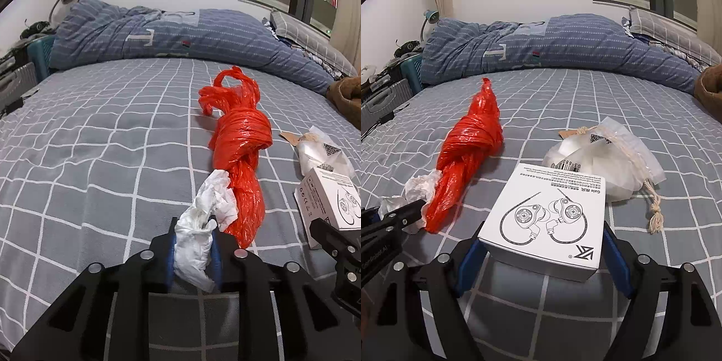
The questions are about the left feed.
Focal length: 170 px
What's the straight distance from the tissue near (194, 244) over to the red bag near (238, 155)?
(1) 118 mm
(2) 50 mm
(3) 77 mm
3
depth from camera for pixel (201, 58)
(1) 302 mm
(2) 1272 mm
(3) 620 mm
3
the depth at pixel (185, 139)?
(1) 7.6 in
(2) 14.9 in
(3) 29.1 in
1
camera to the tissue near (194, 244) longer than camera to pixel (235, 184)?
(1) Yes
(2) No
2
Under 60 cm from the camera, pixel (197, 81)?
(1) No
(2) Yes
2
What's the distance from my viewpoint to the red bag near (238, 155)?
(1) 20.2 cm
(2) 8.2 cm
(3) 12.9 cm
3
